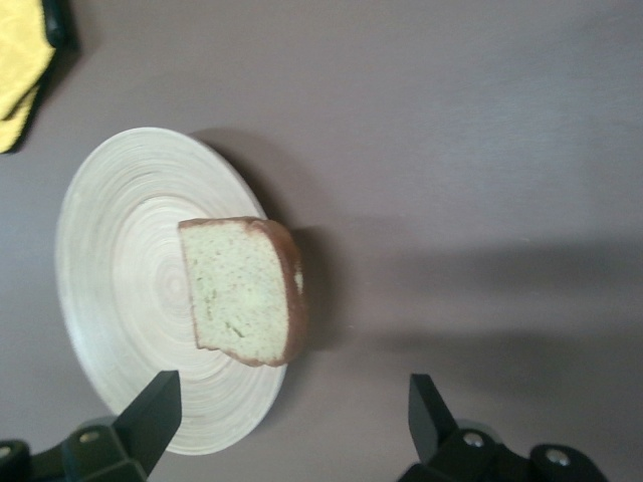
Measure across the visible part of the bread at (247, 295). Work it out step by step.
Actual span: about 10.8 cm
Edges: (235, 217), (258, 365)
Span in pixels = sqrt((258 - 235)^2 + (365 - 217)^2) = 150 px
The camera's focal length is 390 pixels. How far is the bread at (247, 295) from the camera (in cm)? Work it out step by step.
Distance from the camera = focal length * actual span / span in pixels = 390 * 10.8 / 150 = 28.1 cm
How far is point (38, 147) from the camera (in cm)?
49.4
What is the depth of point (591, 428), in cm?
23.6
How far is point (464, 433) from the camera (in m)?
0.109
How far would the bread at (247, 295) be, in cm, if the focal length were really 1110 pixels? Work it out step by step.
Distance from the camera = focal length * actual span / span in pixels = 1110 * 10.8 / 150 = 79.9 cm
